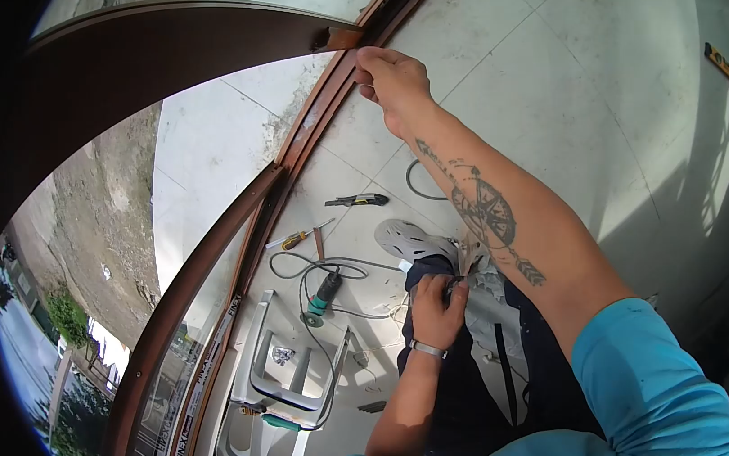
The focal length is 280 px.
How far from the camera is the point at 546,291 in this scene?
0.186 meters

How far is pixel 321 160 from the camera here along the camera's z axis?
71.6 centimetres

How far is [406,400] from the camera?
0.327 meters

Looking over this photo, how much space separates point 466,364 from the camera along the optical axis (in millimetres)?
519

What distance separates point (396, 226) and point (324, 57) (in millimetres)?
483

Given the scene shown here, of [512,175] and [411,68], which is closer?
[512,175]

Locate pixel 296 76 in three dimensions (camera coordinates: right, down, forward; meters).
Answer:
(-0.179, -0.358, 0.585)

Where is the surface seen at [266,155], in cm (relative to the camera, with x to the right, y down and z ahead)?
(-28.1, -19.8, 73.0)

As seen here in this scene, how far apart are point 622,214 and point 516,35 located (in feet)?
2.238

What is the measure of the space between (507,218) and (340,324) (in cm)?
109.9

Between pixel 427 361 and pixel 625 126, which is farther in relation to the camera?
pixel 625 126

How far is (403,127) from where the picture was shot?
0.270 m

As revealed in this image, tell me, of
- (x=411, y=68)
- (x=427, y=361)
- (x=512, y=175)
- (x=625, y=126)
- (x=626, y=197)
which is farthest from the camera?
(x=626, y=197)

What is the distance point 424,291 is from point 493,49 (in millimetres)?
523

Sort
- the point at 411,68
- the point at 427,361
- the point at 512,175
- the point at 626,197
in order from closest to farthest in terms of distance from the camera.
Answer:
the point at 512,175 → the point at 411,68 → the point at 427,361 → the point at 626,197

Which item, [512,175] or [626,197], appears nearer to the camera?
[512,175]

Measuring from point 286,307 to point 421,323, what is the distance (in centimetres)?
94.9

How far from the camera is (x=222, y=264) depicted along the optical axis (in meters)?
1.072

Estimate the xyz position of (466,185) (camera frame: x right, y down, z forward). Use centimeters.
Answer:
(8.7, -3.8, 22.7)

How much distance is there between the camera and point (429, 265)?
673 millimetres

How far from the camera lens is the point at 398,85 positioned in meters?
0.255

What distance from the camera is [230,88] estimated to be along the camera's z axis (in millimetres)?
631

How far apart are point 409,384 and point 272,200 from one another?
62.1 cm
